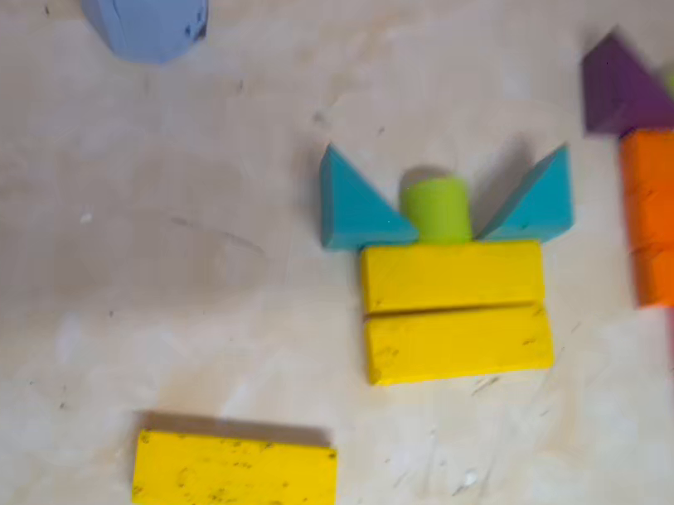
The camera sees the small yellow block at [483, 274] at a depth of 27.6 cm.
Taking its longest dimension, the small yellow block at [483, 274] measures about 9.2 cm.
